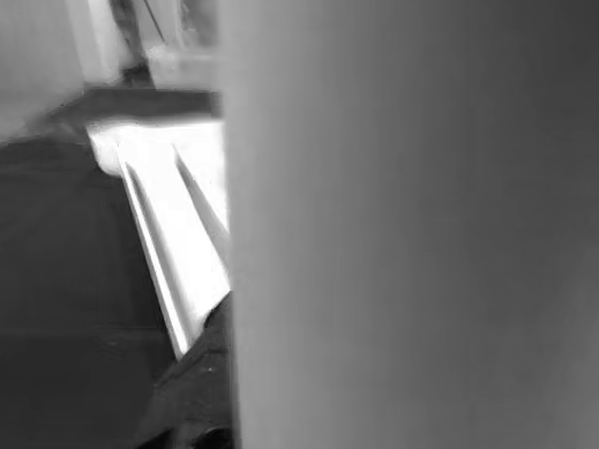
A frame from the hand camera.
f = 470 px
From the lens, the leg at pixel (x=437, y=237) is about 4.8 cm away.
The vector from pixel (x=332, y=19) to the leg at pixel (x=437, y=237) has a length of 2.4 cm.
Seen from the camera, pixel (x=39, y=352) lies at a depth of 24.4 cm.
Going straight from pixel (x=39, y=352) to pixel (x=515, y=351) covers 25.5 cm.
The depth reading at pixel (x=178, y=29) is 94.3 cm.
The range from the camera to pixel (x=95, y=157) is 44.3 cm.
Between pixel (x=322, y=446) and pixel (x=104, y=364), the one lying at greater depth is pixel (x=104, y=364).
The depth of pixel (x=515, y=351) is 5.0 cm.
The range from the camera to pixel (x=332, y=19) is 4.5 cm.
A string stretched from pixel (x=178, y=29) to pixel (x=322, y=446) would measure 100.6 cm.
